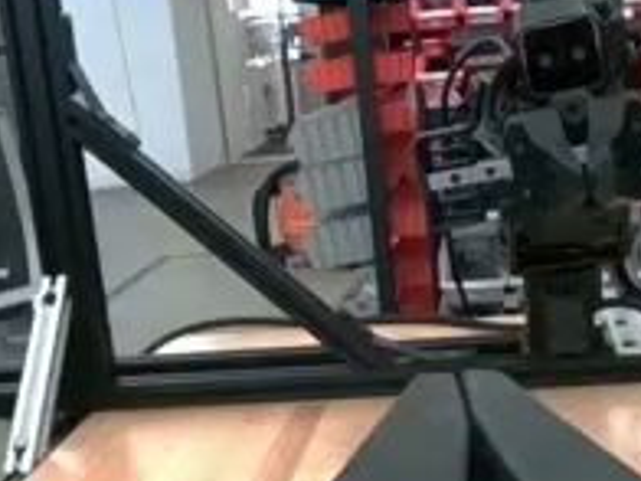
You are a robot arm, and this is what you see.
> From this vantage point, how far off is point (256, 322)?
(A) 2.14 m
(B) 3.26 m
(C) 0.92 m
(D) 1.40 m
(C)
> At what distance from the camera does point (325, 197) appear?
(A) 4.51 m
(B) 1.73 m
(C) 2.80 m
(C)
> which one closer to camera, point (315, 240) or point (161, 302)?
(A) point (315, 240)
(B) point (161, 302)
(A)
